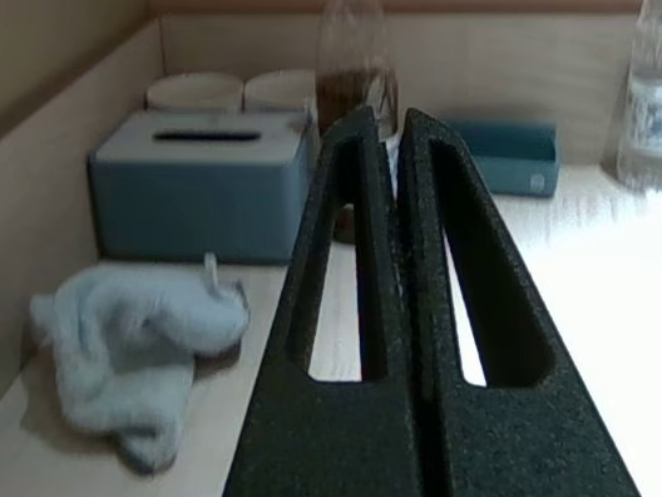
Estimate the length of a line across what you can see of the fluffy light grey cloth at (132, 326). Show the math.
Physical size ≈ 10.6 cm
Edge pixels: (76, 428), (165, 267)
Apparent size = √((165 - 76)² + (428 - 267)²) = 184 px
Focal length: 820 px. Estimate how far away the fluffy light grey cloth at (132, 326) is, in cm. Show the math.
Distance from the camera = focal length · physical size / apparent size = 820 · 10.6 / 184 = 47.2 cm
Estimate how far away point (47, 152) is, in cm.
55.4
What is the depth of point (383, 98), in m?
0.620
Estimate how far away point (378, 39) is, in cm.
60.8
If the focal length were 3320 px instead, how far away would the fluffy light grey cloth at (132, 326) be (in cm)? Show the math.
Distance from the camera = focal length · physical size / apparent size = 3320 · 10.6 / 184 = 191.3 cm
